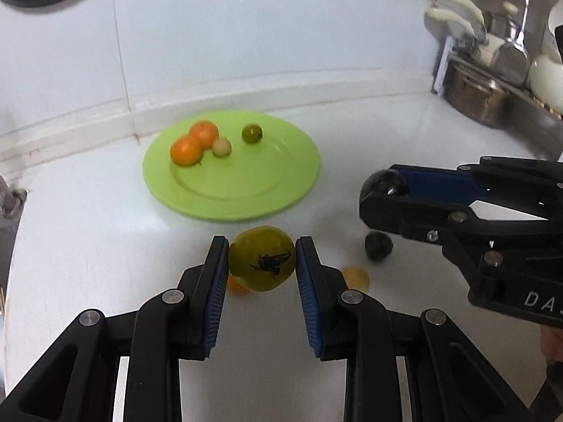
1. If a tool sweeps the dark fruit at x=378, y=245 leftward in the camera image, does the dark fruit at x=378, y=245 get closer to the orange fruit at x=187, y=150?
Yes.
2. Seen from the camera, which direction should I sweep my arm to get from the dark fruit at x=378, y=245 over to the orange fruit at x=187, y=150: left or right?
Left.
